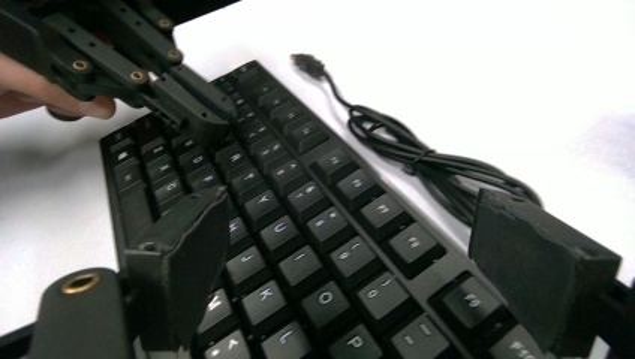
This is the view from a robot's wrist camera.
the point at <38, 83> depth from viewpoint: 17.2 centimetres
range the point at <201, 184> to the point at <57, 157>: 15.7 centimetres
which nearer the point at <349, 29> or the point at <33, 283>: the point at <33, 283>
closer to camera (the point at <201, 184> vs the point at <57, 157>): the point at <201, 184>
